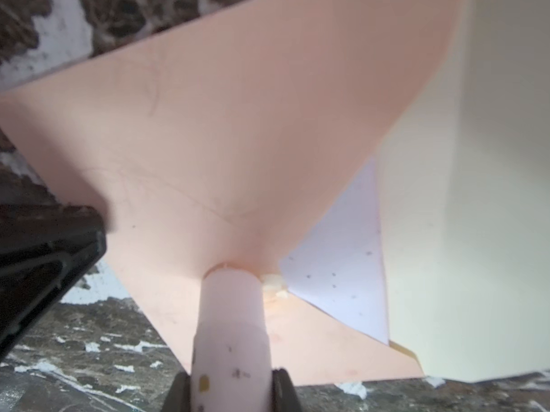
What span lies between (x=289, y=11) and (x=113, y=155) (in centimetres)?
5.7

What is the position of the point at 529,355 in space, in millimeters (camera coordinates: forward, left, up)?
(144, -101, -56)

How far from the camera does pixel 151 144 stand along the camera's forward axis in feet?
0.25

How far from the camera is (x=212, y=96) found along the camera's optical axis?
0.231ft

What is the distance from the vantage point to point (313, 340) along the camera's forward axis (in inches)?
5.38

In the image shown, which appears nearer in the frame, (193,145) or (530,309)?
(193,145)

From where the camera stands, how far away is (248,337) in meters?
0.09

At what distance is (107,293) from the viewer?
11.8cm

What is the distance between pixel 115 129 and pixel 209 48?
3.3cm

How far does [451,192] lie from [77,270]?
109 millimetres

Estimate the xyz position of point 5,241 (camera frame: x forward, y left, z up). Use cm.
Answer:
(6.2, 6.2, -0.8)

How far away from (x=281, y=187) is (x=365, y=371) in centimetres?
11.0

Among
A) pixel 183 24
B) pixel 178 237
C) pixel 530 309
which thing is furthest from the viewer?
pixel 530 309

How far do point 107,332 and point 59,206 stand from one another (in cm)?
8.1

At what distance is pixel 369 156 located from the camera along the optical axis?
81 mm

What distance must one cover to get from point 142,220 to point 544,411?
214 millimetres

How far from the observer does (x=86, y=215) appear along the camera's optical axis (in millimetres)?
83

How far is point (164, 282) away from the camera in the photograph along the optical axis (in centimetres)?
11.3

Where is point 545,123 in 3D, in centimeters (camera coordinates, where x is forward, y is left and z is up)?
(7.8, -6.0, 1.8)

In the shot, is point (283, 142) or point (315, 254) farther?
point (315, 254)

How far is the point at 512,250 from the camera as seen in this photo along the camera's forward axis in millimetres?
103

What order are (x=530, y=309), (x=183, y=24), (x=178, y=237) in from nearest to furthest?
(x=183, y=24) < (x=178, y=237) < (x=530, y=309)

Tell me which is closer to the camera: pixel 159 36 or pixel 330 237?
pixel 159 36
